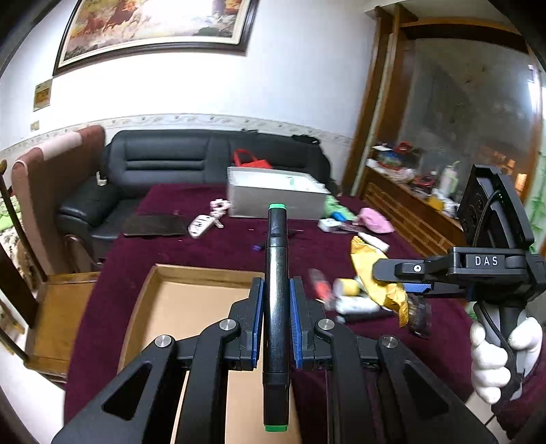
**Question:** Estimate how far the shallow brown cardboard tray near column 190, row 300 lies from pixel column 385, row 145 in the physical scene.
**Answer:** 58.5 inches

**Question:** Range to pixel column 139, row 76?
**Answer:** 43.7 inches

**Question:** In this image, which is closer: pixel column 385, row 145 or the shallow brown cardboard tray near column 190, row 300?
**Answer:** The shallow brown cardboard tray near column 190, row 300

**Question:** Estimate the true distance between pixel column 139, row 76 and pixel column 296, row 299.
**Answer:** 74.6 inches

**Question:** Find the distance between pixel column 211, row 254 and the camera.
**Answer:** 17.4 inches

